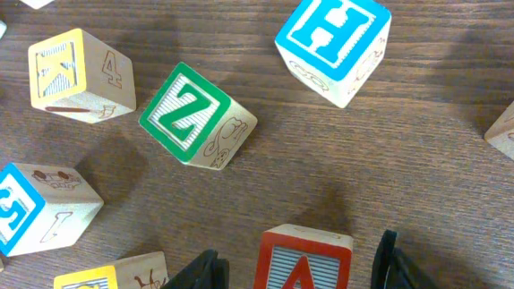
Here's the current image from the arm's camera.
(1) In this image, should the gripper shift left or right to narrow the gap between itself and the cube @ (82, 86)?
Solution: Left
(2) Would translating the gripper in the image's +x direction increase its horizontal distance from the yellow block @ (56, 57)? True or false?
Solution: True
